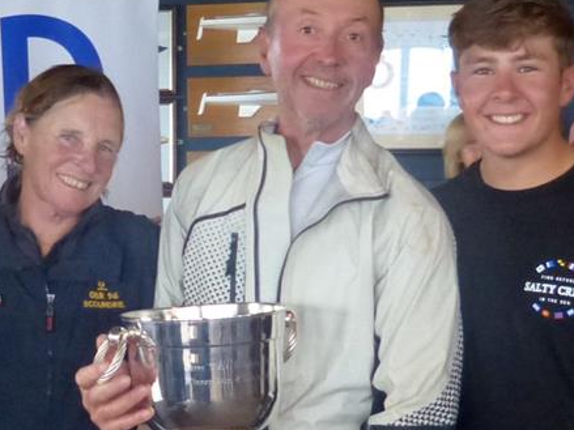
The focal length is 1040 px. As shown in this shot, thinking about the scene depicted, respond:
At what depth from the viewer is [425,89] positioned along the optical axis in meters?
5.42

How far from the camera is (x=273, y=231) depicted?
5.73 ft

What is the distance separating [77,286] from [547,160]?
900mm

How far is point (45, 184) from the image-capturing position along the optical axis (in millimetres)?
1976

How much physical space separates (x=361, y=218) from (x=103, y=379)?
19.4 inches

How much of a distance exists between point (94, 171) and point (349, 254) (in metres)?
0.57

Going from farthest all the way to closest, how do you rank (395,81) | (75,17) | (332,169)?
1. (395,81)
2. (75,17)
3. (332,169)

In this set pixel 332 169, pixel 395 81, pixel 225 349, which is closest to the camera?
pixel 225 349

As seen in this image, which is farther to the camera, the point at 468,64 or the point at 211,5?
the point at 211,5

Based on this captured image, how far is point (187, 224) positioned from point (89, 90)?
371mm

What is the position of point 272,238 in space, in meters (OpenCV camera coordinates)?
(-0.02, 0.04, 1.74)

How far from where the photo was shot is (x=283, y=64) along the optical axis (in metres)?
1.84

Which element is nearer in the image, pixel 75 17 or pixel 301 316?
pixel 301 316

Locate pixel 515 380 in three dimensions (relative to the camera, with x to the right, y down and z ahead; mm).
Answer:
(404, 295, 1876)

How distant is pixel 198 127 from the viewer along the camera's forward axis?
5596mm

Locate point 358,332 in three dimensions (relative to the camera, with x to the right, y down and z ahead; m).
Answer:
(0.12, 0.19, 1.69)

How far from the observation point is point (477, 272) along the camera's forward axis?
194 centimetres

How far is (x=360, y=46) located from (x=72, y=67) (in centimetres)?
61

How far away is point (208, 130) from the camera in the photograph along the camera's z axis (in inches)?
220

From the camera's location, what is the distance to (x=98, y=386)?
1.56 m

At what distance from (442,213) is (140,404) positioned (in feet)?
1.93

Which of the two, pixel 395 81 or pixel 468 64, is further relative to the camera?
pixel 395 81

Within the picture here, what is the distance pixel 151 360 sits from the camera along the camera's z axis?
155 cm
